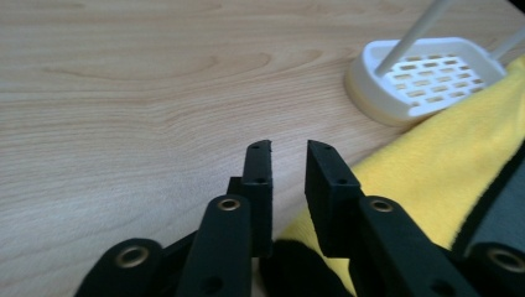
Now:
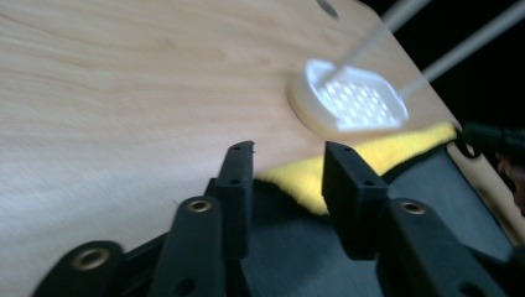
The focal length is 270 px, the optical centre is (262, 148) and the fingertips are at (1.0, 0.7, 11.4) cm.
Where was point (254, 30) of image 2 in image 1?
[301, 22]
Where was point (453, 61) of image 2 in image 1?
out of view
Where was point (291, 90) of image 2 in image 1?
[349, 82]
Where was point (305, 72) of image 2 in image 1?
[362, 57]
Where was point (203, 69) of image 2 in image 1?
[250, 79]
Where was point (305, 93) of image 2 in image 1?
[363, 82]
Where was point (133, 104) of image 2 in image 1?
[184, 130]
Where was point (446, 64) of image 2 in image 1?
out of view
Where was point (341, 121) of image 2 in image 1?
[412, 105]
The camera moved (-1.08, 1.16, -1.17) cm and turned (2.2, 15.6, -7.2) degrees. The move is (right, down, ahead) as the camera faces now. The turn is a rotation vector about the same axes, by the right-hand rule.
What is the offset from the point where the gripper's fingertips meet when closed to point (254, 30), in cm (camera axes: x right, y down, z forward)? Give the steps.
In image 1: (301, 22)
Lens distortion: small
With the camera's turn undone = (301, 22) rotated by (-2.2, -15.6, 7.2) degrees = (242, 37)
Parallax in x = 242 − 254 = -12 px
Pixels from centre = 242 − 262 = -20 px
Depth = (focal length × move right − pixels from centre × move ahead) / parallax = (270 × (-1.08) − (-20) × (-1.17)) / (-12) = (-291.6 − 23.4) / (-12) = -315 / (-12) = 26.2 cm
Right of the camera ≈ -0.8 cm
Down from the camera ≈ -11.6 cm
From the fingertips = (right, down, depth) − fingertips = (-0.8, -11.6, 26.2) − (1.0, 0.7, 11.4) = (-1.8, -12.3, 14.8) cm
Is that point where the fingertips would close? no
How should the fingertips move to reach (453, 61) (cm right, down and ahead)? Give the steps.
In image 1: out of view, so can't triangulate
Estimated depth ≈ 27.2 cm
Right of the camera ≈ 19.5 cm
Down from the camera ≈ -9.0 cm
From the fingertips = (right, down, depth) − fingertips = (19.5, -9.0, 27.2) − (1.0, 0.7, 11.4) = (18.5, -9.7, 15.8) cm
Is that point where the fingertips would close? no
